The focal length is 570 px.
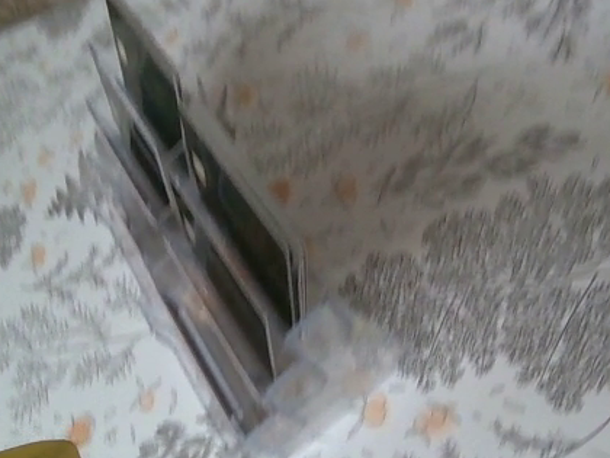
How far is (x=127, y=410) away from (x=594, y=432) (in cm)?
24.2

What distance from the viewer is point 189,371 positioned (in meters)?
0.309

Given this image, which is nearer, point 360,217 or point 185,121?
point 185,121

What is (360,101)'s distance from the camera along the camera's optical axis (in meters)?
0.329

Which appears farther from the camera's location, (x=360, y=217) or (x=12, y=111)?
(x=12, y=111)

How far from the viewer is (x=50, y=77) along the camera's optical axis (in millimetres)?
478

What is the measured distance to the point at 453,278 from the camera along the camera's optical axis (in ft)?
0.872

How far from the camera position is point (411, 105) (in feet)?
1.024

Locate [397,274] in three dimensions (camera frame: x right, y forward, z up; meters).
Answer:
(0.046, 0.280, -0.022)

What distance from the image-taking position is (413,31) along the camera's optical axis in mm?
331

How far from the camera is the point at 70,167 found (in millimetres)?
424

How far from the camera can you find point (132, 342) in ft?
1.114

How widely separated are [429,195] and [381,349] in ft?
0.268

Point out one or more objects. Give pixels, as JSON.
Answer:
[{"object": "clear rack", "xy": [201, 262]}]

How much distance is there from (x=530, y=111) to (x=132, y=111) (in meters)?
0.195

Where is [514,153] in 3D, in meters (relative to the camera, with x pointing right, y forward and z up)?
(0.104, 0.274, 0.038)

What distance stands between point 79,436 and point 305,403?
0.485ft

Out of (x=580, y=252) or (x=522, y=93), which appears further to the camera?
(x=522, y=93)
